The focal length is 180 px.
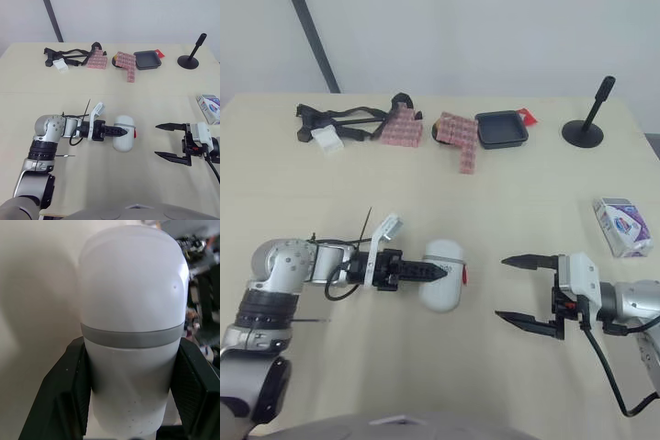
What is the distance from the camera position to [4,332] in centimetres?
7.7

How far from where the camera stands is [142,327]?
2.42 inches

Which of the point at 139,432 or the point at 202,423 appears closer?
the point at 202,423

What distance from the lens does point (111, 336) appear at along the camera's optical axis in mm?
63

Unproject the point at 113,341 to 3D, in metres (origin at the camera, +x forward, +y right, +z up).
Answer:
(0.064, 0.001, -0.004)

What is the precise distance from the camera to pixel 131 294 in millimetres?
60

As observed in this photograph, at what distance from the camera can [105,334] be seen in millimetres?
64

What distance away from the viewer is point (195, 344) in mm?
76

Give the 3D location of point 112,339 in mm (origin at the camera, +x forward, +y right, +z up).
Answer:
(64, 1, -4)

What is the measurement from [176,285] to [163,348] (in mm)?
23

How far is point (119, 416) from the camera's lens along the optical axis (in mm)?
82

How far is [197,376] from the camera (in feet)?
0.203

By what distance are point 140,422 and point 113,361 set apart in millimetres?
37

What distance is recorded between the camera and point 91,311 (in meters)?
0.065

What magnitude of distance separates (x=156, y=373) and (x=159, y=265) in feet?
0.132

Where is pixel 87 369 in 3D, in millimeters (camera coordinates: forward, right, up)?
(78, -10, -17)

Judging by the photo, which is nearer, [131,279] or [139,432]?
[131,279]

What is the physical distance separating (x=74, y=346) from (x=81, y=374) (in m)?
0.014
